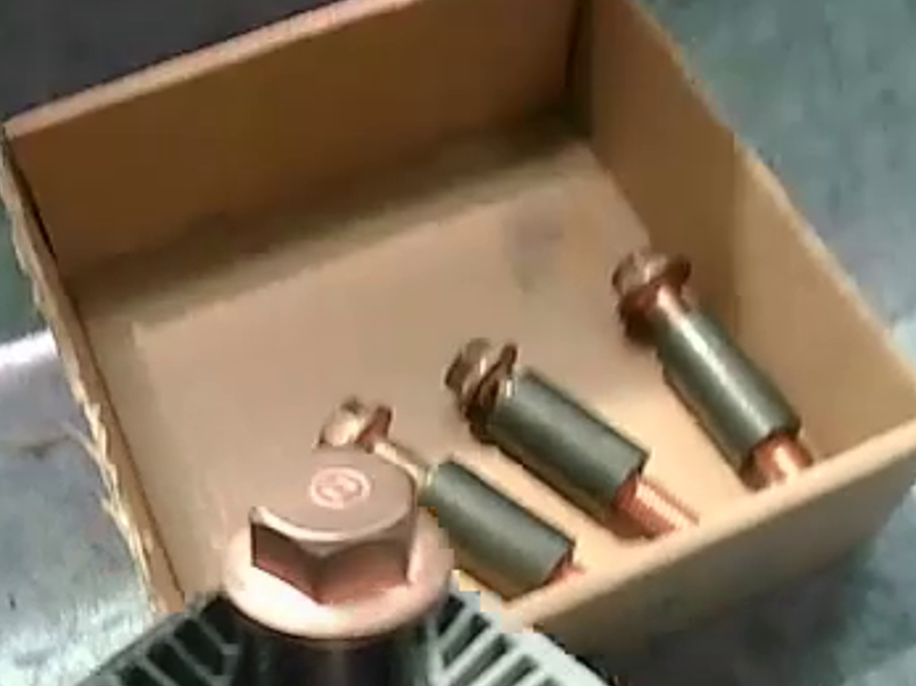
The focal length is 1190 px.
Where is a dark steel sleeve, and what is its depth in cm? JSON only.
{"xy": [719, 383], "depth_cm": 27.5}
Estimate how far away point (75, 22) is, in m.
0.36
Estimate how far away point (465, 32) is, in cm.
29.8
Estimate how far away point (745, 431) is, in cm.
27.1
